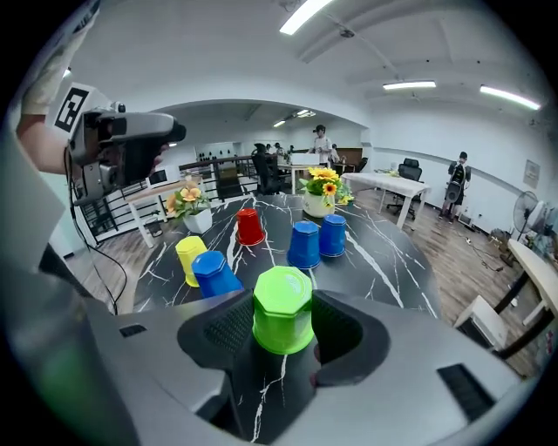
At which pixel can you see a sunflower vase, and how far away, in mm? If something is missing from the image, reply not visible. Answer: (320, 199), 422 millimetres
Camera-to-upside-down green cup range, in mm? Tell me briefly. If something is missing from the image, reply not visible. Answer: Roughly 97 millimetres.
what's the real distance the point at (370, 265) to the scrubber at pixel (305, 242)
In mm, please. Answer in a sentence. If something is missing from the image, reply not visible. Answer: not visible
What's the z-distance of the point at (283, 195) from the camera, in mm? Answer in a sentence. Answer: Its depth is about 707 millimetres.
